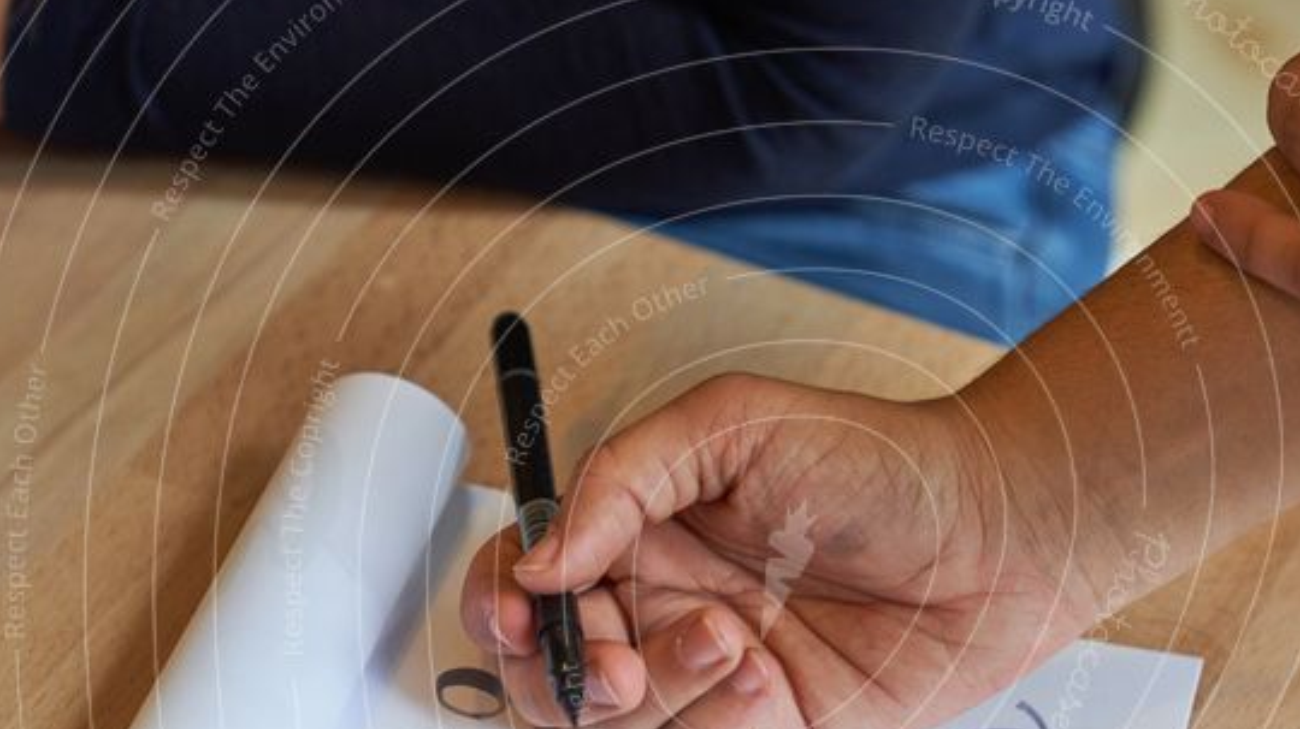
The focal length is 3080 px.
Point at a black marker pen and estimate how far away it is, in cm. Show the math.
Position in the image: (535, 506)
Edge pixels: (506, 313), (574, 722)
Span in pixels = sqrt((574 - 506)**2 + (722 - 313)**2) = 415 px
Real span ~ 9.2 cm
Depth = focal length * real span / span in pixels = 3080 * 9.2 / 415 = 68.3 cm
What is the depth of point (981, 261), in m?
0.777
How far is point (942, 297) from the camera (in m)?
0.764
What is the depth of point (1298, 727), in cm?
67.6
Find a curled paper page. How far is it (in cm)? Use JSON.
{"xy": [278, 645], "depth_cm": 64.4}
